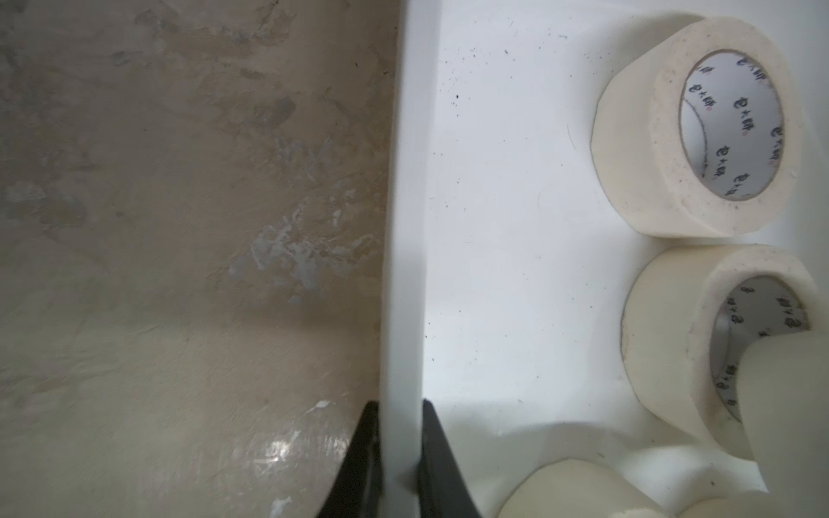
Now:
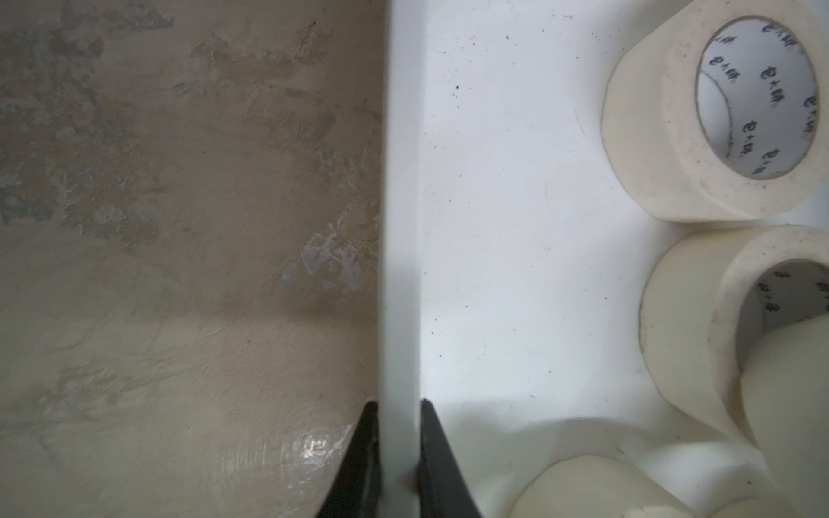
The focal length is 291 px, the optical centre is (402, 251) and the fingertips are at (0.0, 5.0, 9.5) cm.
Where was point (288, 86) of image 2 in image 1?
[245, 66]
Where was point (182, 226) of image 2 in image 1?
[115, 210]
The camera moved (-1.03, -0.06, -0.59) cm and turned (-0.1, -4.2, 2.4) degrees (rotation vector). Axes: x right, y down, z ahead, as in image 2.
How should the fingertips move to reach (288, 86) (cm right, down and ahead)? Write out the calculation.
Match in image 1: (245, 66)
Lens distortion: small
Without the rotation = (245, 66) rotated by (0.1, 4.2, -2.4) degrees = (264, 78)
Shift in x = 264 - 288 = -24 px
Pixels from centre = 264 - 402 = -138 px
Depth = (focal length · move right - pixels from centre · move ahead) / shift = (291 · (-1.03) - (-138) · (-0.59)) / (-24) = (-299.73 - 81.42) / (-24) = -381.15 / (-24) = 15.9 cm
Right of the camera ≈ -6.2 cm
Down from the camera ≈ -8.5 cm
From the fingertips = (right, down, depth) - fingertips = (-6.2, -8.5, 15.9) - (0.0, 5.0, 9.5) = (-6.2, -13.5, 6.4) cm
Would closing now pinch that exact spot? no
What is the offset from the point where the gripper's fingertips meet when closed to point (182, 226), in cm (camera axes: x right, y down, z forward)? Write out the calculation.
Match in image 1: (115, 210)
Lens distortion: small
Without the rotation = (115, 210) rotated by (0.1, 4.2, -2.4) degrees = (153, 223)
Shift in x = 153 - 182 = -29 px
Pixels from centre = 153 - 402 = -249 px
Depth = (focal length · move right - pixels from centre · move ahead) / shift = (291 · (-1.03) - (-249) · (-0.59)) / (-29) = (-299.73 - 146.91) / (-29) = -446.64 / (-29) = 15.4 cm
Right of the camera = (x - centre x) · depth / focal length = (182 - 402) · 15.4 / 291 = -11.6 cm
Down from the camera = (y - centre y) · depth / focal length = (226 - 251) · 15.4 / 291 = -1.3 cm
From the fingertips = (right, down, depth) - fingertips = (-11.6, -1.3, 15.4) - (0.0, 5.0, 9.5) = (-11.6, -6.3, 5.9) cm
Would closing now pinch that exact spot? no
